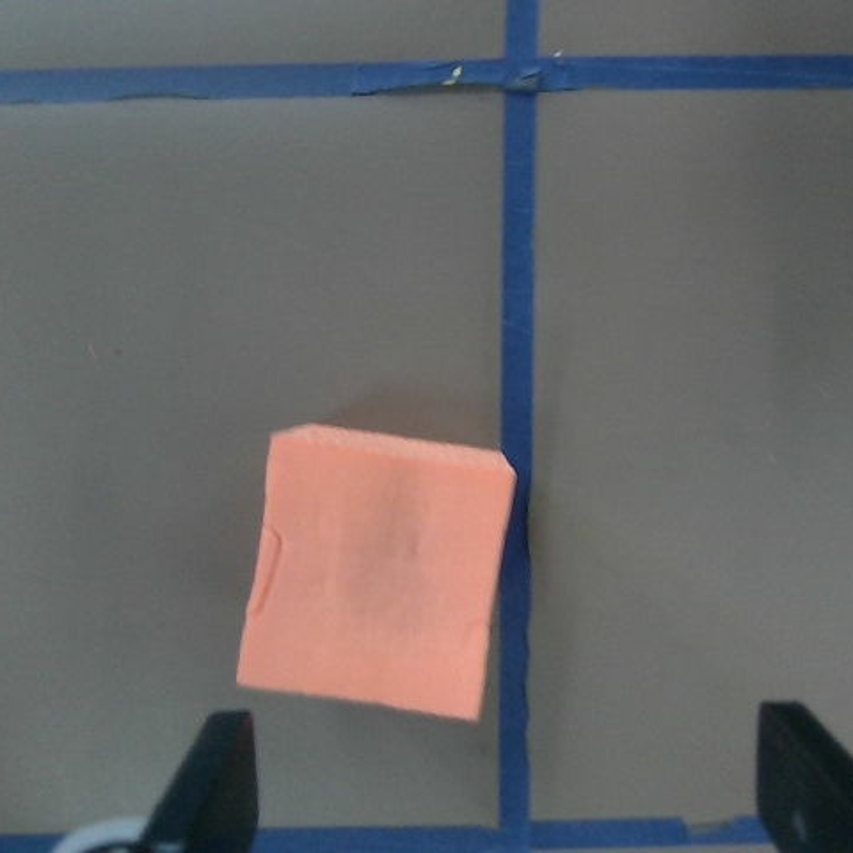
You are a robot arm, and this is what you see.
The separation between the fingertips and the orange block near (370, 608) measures 0.05 meters.
